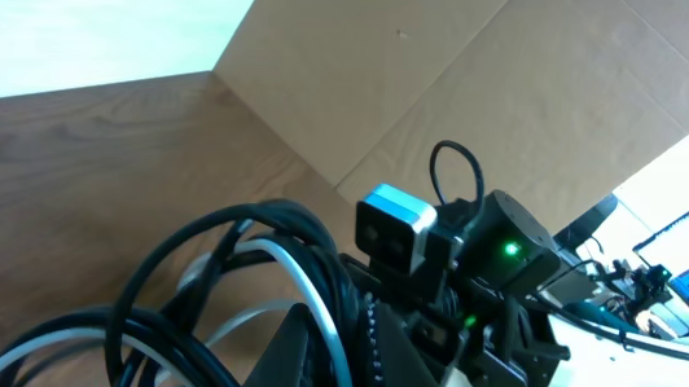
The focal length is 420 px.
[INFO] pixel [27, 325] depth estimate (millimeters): 413
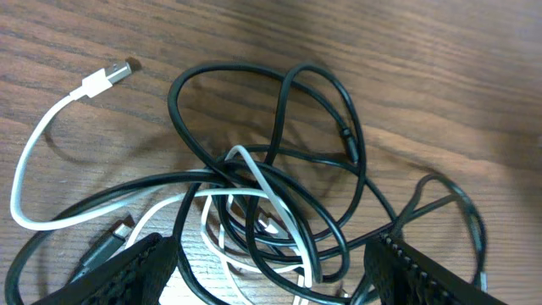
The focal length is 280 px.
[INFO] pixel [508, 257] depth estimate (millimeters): 238
